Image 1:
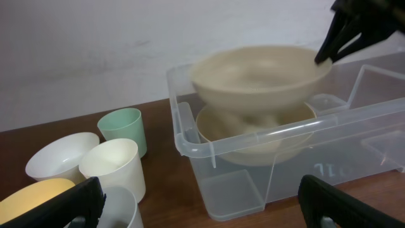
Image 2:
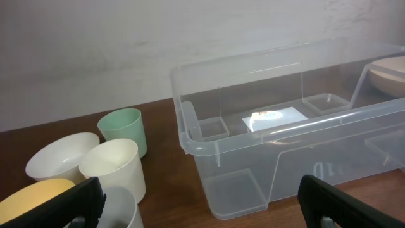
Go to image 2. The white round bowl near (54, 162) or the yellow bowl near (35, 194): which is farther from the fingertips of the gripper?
the white round bowl
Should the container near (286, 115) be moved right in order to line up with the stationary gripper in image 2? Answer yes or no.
no
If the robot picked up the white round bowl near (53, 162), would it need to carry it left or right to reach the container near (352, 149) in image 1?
right
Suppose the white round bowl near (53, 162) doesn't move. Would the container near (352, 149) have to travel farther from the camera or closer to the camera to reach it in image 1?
farther
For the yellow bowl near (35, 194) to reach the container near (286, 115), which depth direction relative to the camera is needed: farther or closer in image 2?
farther
